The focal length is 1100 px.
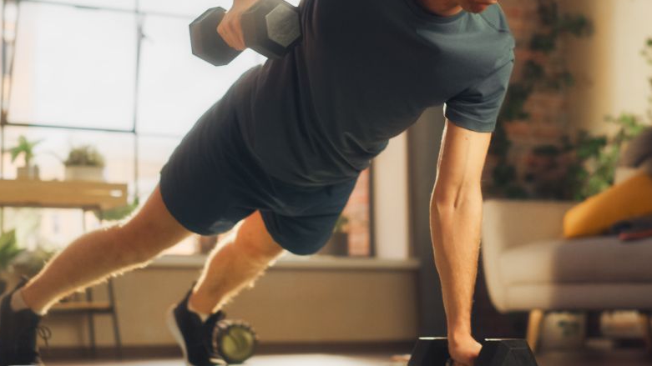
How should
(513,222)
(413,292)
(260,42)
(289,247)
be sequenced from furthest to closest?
(413,292)
(513,222)
(289,247)
(260,42)

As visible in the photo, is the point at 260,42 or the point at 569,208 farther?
the point at 569,208

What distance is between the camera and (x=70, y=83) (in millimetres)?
5354

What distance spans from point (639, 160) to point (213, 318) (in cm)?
252

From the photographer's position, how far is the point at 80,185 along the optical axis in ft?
15.4

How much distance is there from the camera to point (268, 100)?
2.14 meters

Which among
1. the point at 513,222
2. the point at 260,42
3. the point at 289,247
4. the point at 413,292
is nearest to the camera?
the point at 260,42

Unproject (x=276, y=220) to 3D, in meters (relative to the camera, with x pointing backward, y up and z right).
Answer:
(-2.49, -0.08, -0.11)

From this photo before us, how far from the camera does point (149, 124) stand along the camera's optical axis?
17.9 feet

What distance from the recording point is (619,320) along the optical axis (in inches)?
213

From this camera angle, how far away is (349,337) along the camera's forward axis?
18.2 ft

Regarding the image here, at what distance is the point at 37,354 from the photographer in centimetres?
254

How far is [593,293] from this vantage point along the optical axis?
4148 millimetres

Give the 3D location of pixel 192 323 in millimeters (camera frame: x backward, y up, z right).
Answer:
(-2874, -365, -348)

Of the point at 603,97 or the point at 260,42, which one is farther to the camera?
the point at 603,97

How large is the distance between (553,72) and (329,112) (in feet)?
14.0

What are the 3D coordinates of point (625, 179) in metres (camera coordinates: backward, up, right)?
(-4.65, 0.01, 1.26)

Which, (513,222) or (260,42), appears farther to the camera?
(513,222)

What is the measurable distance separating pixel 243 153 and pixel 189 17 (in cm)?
349

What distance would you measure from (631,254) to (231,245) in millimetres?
1861

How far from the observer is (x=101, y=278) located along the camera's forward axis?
8.17 ft

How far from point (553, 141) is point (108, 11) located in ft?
8.15

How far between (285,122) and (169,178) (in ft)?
1.14
